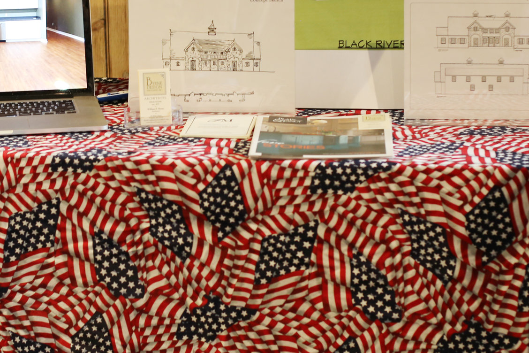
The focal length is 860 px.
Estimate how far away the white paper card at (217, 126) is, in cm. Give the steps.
Endpoints: (183, 127), (254, 127)
True span ≈ 13.8 cm
Span in the image = 254 - 183 = 71 px
Depth = focal length * true span / span in the image = 860 * 13.8 / 71 = 167.2 cm
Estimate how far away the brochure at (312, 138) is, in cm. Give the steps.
Endpoints: (253, 135), (391, 135)
True span ≈ 25.6 cm
Span in the image = 391 - 253 = 138 px
Depth = focal length * true span / span in the image = 860 * 25.6 / 138 = 159.5 cm
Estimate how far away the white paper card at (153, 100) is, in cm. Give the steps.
Endpoints: (153, 69), (155, 125)
True span ≈ 11.4 cm
Span in the image = sqrt((155 - 153)^2 + (125 - 69)^2) = 56 px
Depth = focal length * true span / span in the image = 860 * 11.4 / 56 = 175.1 cm
